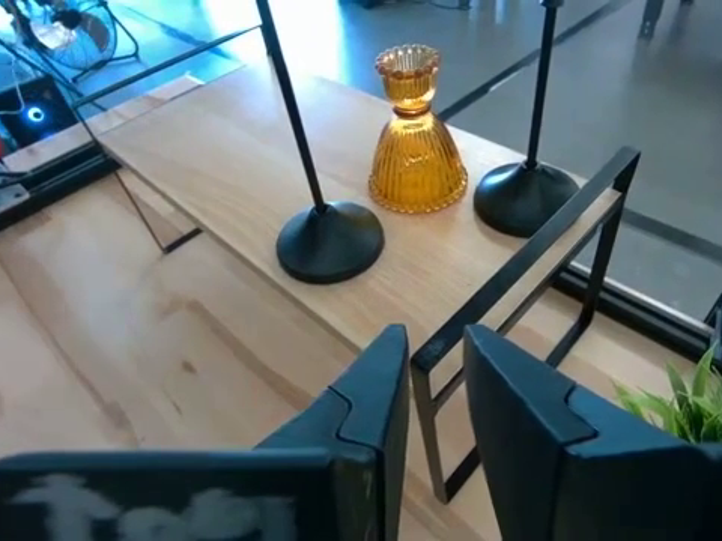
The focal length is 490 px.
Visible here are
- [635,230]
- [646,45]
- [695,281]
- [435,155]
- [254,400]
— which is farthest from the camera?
[646,45]

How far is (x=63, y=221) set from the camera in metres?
0.636

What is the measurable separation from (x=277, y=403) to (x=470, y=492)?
0.170m

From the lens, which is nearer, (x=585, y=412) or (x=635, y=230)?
(x=585, y=412)

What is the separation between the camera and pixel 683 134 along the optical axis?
6.262 ft

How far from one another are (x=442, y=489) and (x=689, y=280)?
1460 mm

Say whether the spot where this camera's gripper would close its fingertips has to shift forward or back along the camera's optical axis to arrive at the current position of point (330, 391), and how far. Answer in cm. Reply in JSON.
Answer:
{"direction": "back", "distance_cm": 3.3}

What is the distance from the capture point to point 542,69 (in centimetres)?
25.3

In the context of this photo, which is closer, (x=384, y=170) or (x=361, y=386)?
(x=361, y=386)

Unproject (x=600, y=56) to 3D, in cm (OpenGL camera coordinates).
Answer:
(126.5, 113.0, -246.6)

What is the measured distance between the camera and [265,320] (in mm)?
476

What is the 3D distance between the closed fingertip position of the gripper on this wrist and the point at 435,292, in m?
0.175

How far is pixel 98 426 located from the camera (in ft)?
1.393

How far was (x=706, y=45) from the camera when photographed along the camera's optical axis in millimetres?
2362

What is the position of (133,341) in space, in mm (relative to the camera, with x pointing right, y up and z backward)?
(-216, -68, -483)

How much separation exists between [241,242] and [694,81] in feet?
8.557

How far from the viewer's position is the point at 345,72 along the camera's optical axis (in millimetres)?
2692

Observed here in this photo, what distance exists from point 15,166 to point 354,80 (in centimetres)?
214.3

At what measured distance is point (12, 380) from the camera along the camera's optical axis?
47.2cm

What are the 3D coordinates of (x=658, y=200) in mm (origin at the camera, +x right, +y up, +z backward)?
(1072, 252, -1677)

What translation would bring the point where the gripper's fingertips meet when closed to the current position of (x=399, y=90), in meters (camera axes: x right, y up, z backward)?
(0.004, 0.125, -0.182)

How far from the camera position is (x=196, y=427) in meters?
0.410

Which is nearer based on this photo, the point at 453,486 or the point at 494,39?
the point at 453,486

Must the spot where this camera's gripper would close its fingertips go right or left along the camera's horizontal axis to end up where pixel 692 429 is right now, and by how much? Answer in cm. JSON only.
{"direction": "right", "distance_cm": 14.4}

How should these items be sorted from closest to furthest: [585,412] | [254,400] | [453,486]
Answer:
1. [585,412]
2. [453,486]
3. [254,400]

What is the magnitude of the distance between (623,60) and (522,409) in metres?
2.903

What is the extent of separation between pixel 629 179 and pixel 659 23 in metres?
3.081
